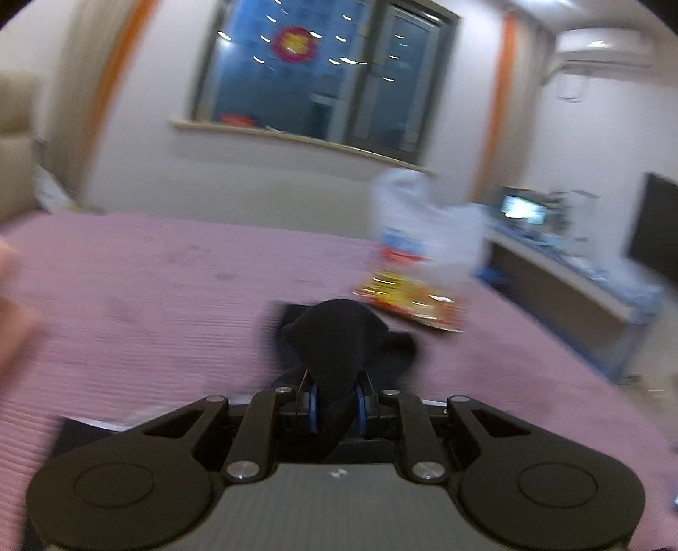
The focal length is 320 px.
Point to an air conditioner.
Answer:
[602,51]

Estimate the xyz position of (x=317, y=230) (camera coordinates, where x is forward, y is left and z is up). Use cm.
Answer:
(180.5, 12.2, 41.7)

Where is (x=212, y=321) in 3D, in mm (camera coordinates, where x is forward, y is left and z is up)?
(524, 221, -33)

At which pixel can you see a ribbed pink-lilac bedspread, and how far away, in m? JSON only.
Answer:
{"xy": [170, 288], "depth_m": 0.583}

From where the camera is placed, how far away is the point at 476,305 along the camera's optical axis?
3.000 feet

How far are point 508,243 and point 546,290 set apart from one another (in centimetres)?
52.8

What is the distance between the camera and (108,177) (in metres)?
1.256

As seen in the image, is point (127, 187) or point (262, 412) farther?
point (127, 187)

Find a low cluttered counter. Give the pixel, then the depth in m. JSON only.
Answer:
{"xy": [564, 271], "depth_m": 1.225}

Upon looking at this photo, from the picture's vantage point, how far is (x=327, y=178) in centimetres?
170.8

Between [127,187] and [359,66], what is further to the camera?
[359,66]

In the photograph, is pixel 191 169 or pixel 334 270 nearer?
pixel 334 270

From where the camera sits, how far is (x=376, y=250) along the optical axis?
1.165m

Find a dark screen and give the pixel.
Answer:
(657, 229)

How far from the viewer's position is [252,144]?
1.492 m

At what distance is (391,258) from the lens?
93.7 cm

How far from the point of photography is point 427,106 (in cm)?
175.7

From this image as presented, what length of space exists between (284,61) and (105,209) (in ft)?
4.227

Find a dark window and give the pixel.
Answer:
[322,81]

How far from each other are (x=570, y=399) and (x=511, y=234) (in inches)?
49.26

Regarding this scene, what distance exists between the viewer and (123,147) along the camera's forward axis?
4.020ft

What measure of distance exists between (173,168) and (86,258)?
1.014m
